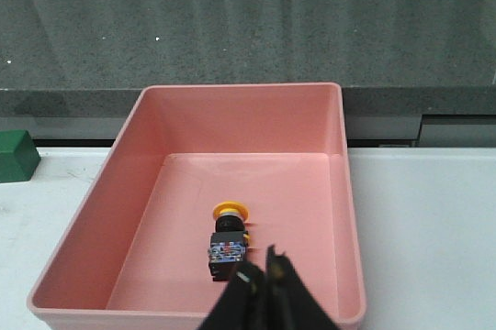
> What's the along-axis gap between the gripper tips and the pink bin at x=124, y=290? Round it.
28 centimeters
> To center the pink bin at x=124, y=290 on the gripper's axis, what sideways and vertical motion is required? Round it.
13 centimeters to the left; 20 centimeters down
